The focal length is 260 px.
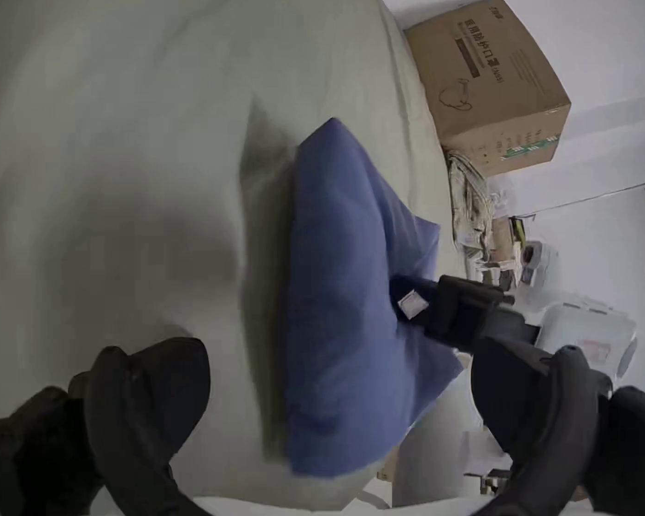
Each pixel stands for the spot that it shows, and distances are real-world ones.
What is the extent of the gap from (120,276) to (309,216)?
0.295 feet

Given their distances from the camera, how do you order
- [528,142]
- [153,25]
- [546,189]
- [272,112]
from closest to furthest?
1. [153,25]
2. [272,112]
3. [528,142]
4. [546,189]

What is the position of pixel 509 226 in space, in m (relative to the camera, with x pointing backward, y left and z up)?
(-1.557, -1.342, 0.185)

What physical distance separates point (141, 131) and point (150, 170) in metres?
0.018

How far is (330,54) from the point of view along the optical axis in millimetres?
223

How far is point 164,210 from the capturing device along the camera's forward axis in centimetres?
9.7

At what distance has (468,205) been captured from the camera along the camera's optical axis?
0.723 meters

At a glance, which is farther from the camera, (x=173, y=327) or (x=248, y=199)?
(x=248, y=199)

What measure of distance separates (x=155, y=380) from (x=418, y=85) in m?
0.861

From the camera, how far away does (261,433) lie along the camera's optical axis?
12.2cm

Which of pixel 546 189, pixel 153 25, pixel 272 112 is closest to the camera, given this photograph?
pixel 153 25

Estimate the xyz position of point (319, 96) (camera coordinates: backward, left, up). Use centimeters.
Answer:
(-19.7, 0.4, 13.9)

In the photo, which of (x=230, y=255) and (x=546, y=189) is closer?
(x=230, y=255)

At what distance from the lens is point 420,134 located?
0.496m

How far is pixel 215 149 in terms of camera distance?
0.118 meters

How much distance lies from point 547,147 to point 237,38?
47.52 inches

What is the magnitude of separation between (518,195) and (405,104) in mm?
2728

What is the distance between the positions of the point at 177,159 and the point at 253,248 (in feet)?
0.191

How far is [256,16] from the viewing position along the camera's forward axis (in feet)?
0.460

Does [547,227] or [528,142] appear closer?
[528,142]

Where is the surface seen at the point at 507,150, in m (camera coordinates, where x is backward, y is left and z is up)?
(-0.792, -0.727, 0.403)

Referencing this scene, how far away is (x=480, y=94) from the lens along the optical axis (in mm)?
648

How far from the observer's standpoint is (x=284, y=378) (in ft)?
0.465
